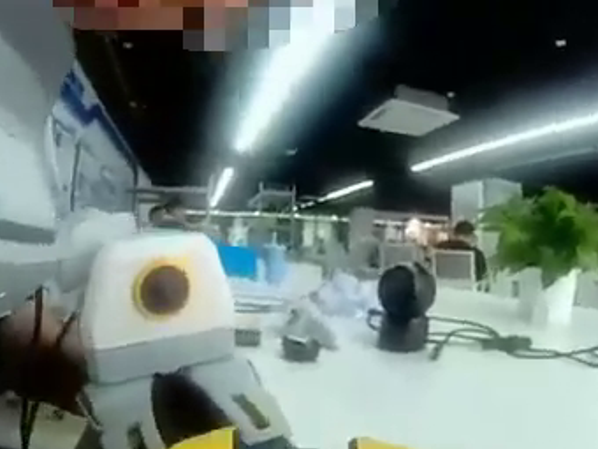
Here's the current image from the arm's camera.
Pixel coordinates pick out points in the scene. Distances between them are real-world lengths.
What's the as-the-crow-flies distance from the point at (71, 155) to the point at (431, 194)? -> Around 4.56 m
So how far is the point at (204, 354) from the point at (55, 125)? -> Around 3.11 m
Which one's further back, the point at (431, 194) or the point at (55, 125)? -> The point at (431, 194)
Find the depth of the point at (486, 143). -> Around 4.06 m
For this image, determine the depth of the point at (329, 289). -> Around 0.83 m
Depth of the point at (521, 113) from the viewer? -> Around 3.44 m
